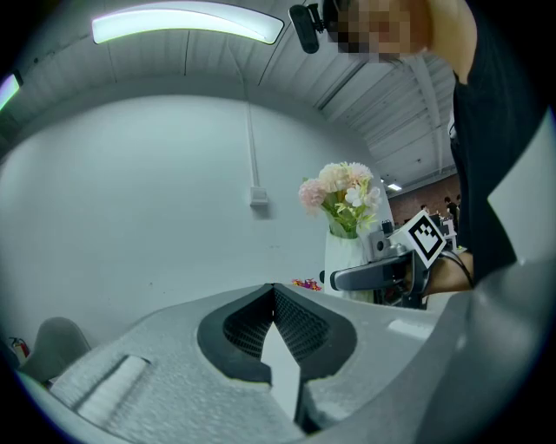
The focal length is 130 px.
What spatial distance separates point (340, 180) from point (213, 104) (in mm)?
1086

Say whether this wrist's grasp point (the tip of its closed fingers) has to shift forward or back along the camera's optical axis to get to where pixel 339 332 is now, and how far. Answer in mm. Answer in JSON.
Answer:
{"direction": "back", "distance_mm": 67}

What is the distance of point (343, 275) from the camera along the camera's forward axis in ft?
0.45

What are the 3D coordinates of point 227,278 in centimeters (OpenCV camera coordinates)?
(-22.1, 25.8, 52.2)

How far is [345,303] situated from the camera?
6.9cm

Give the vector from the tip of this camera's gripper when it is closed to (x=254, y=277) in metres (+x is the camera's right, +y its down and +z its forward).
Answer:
(-0.115, 0.214, 0.466)

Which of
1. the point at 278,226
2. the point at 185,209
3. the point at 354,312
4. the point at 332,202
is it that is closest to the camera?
the point at 354,312

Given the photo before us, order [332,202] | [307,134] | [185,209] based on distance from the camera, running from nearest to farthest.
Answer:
[332,202], [185,209], [307,134]

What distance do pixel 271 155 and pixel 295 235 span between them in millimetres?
524

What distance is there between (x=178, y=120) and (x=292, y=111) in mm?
983

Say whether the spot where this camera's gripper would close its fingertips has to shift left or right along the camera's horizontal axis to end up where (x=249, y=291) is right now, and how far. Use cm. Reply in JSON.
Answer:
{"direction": "left", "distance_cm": 3.0}

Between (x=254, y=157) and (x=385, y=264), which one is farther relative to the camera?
(x=254, y=157)

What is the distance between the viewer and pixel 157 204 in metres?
0.47

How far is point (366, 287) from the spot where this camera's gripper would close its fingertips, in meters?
0.10

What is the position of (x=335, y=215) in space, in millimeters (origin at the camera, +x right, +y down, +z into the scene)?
(83, -6, 180)

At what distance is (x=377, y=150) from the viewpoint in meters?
2.10

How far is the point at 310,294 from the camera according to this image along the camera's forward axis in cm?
8.6

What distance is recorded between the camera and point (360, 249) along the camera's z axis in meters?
0.17

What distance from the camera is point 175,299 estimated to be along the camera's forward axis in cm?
40.3

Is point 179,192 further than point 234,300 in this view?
Yes

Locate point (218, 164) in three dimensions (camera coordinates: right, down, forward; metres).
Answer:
(-0.314, -0.295, 0.629)

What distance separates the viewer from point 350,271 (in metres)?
0.14

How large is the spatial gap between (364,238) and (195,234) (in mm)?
1256

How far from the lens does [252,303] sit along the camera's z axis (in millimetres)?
76

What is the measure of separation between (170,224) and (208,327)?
60.8 centimetres

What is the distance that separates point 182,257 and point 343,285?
585 mm

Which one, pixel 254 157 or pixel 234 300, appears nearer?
pixel 234 300
